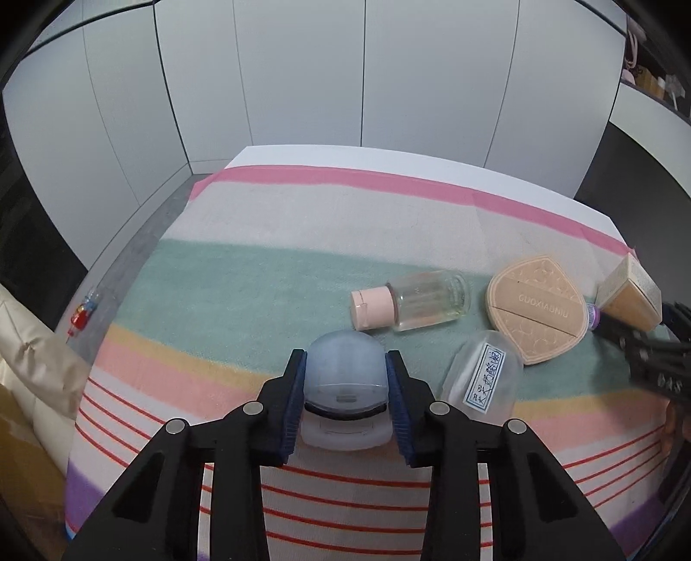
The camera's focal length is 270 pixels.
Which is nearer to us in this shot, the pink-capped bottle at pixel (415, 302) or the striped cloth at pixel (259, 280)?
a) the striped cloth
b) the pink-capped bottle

b)

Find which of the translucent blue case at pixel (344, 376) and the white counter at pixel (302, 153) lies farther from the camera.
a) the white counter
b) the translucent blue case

a)

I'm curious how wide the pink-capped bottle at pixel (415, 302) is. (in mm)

27 mm

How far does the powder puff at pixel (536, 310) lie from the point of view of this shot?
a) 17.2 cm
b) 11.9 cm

b)

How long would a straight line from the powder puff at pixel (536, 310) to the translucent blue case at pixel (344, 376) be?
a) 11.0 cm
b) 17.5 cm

a)

